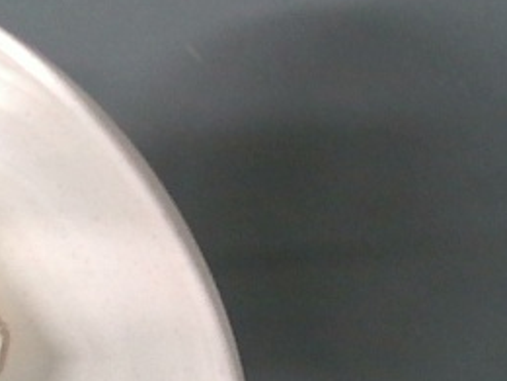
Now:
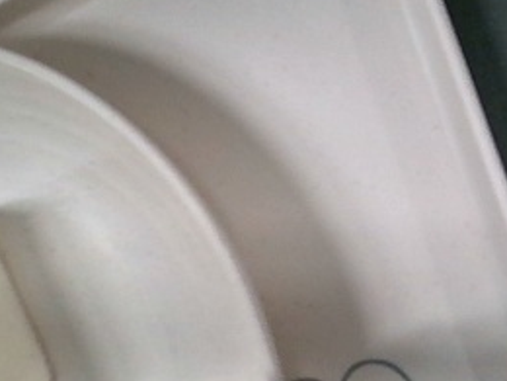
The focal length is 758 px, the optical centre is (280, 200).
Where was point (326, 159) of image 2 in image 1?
out of view
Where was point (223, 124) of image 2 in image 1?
out of view
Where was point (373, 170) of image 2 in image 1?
out of view
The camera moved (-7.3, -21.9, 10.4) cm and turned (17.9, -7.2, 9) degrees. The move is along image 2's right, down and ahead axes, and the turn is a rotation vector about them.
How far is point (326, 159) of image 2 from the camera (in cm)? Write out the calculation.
Match in image 1: out of view, so can't triangulate
Estimated depth: about 18.5 cm
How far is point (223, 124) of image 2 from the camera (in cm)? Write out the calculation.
Match in image 1: out of view, so can't triangulate
Estimated depth: about 19.3 cm
